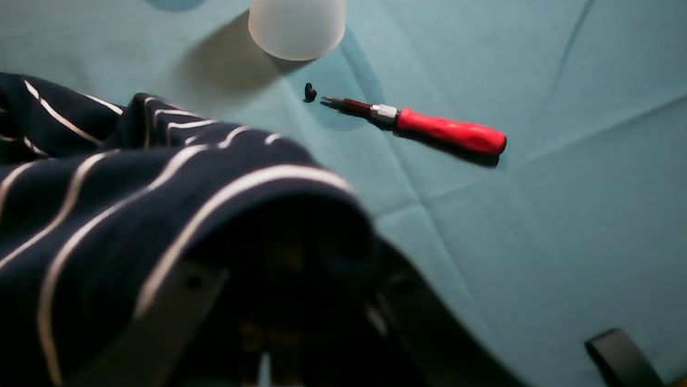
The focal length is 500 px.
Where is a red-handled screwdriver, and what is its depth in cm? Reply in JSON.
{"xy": [470, 136], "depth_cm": 37.7}
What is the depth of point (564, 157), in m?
0.389
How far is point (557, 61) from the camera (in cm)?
42.8
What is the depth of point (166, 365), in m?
0.067
